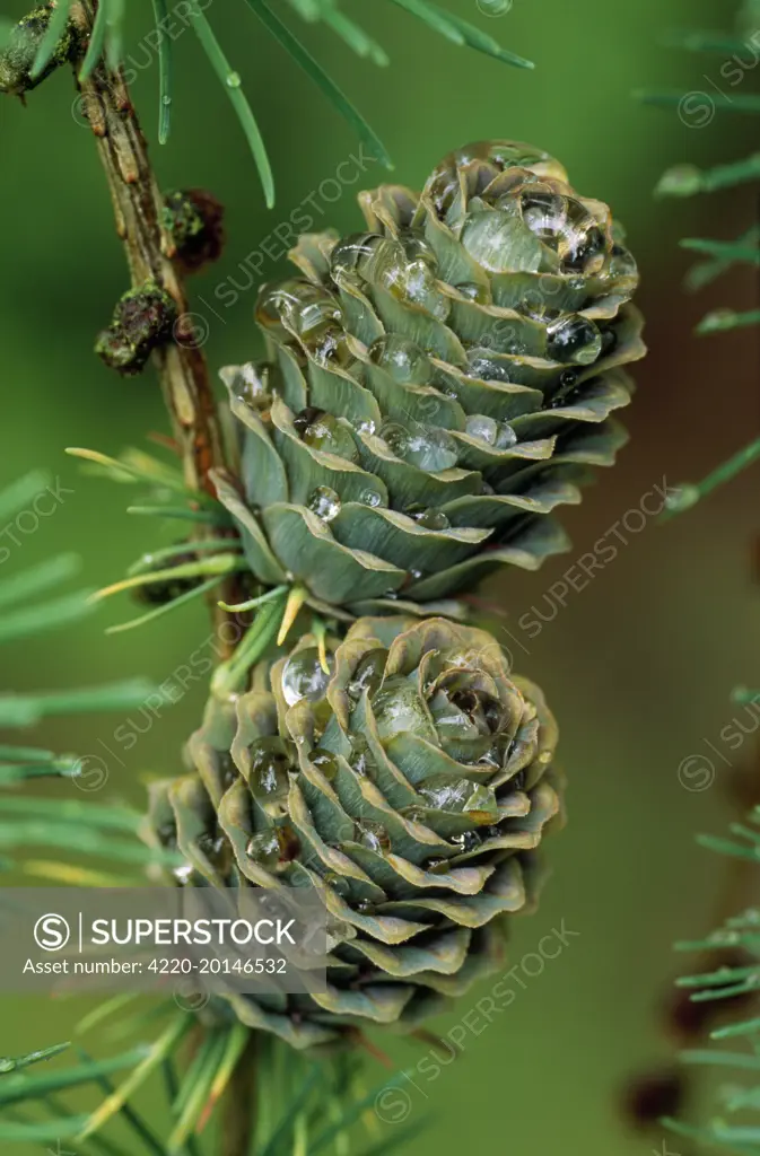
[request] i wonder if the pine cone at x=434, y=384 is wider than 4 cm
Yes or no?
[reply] no
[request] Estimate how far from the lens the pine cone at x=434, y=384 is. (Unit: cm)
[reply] 10 cm
